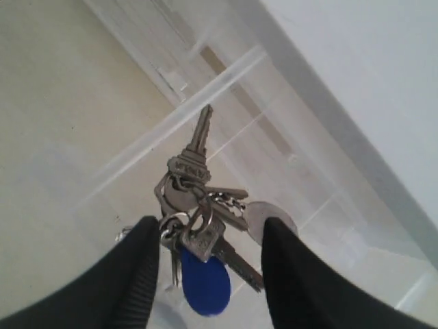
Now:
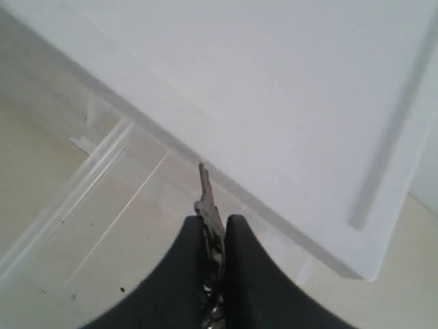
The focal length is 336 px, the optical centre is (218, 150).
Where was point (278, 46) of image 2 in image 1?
out of view
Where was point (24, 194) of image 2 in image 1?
[103, 123]
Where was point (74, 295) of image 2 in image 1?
hidden
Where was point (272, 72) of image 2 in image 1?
out of view
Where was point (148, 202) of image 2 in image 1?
[219, 160]
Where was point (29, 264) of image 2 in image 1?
[95, 194]
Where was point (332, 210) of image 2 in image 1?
out of view
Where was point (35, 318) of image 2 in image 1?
[92, 248]
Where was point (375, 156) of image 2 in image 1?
out of view
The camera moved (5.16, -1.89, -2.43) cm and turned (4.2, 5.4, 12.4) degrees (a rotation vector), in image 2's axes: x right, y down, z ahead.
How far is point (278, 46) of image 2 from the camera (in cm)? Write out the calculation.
In image 1: out of view, so can't triangulate
Depth by eye ~ 20.1 cm
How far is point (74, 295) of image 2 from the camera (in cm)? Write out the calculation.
In image 1: hidden, so can't triangulate
Depth by eye ~ 34.0 cm
